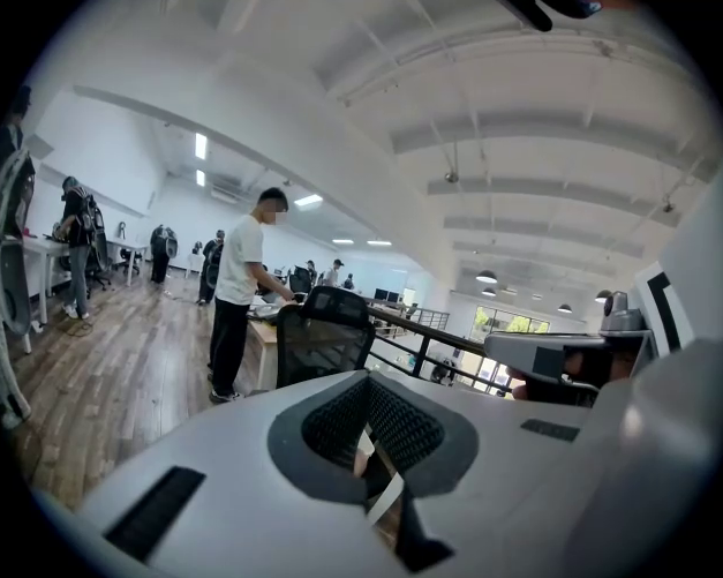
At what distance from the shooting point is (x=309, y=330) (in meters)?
0.842

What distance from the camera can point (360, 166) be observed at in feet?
7.208

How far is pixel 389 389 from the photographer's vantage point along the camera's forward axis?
85 millimetres

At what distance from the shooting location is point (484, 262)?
5.238 m

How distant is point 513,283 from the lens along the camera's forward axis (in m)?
4.951

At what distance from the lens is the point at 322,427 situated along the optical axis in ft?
0.222

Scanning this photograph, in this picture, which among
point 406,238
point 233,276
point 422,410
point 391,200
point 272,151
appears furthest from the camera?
point 406,238

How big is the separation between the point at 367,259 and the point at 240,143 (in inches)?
191.62

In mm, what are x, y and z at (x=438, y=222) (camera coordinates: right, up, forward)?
(2140, 1855, 4419)

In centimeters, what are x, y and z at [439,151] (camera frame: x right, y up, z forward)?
(128.7, 226.2, 227.5)

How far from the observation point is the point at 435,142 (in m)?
1.993

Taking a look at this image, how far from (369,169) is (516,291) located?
6346 millimetres

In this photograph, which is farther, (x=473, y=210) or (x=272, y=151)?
(x=473, y=210)

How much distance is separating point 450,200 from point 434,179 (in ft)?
2.437

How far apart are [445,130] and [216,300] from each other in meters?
3.344

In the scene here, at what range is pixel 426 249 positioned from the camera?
433.4 centimetres

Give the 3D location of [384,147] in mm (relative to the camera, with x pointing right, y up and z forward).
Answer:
(373, 2332, 2377)

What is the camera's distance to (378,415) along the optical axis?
9.0 cm

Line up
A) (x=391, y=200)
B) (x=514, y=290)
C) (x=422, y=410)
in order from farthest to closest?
(x=514, y=290), (x=391, y=200), (x=422, y=410)

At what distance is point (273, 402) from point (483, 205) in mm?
4683

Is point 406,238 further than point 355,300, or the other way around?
point 406,238

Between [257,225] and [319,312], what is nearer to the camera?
[319,312]

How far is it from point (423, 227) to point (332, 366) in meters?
4.024
